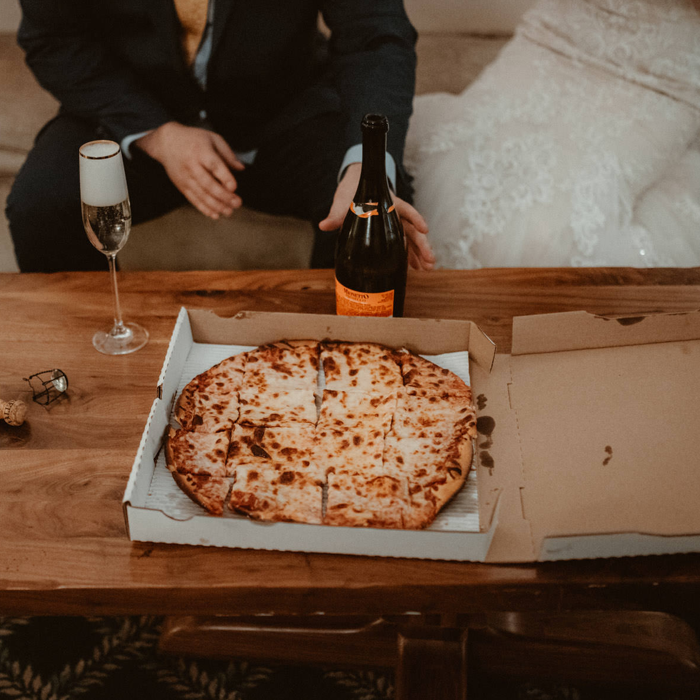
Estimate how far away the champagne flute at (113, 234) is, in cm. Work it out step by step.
Edges: (103, 140), (122, 353)
Actual span ≈ 26.4 cm
Apparent span = √((122 - 103)² + (353 - 140)²) = 214 px
Focal length ≈ 880 px
Depth = focal length × actual span / apparent span = 880 × 26.4 / 214 = 108.6 cm
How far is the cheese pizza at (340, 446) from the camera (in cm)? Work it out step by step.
Edges: (168, 430), (473, 446)
Actual span ≈ 32.6 cm
Apparent span = √((473 - 168)² + (446 - 430)²) = 305 px
Depth = focal length × actual span / apparent span = 880 × 32.6 / 305 = 94.1 cm
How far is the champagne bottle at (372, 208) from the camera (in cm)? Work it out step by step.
Edges: (371, 114), (371, 316)
Actual span ≈ 26.2 cm
Apparent span = 316 - 114 = 202 px
Depth = focal length × actual span / apparent span = 880 × 26.2 / 202 = 114.1 cm
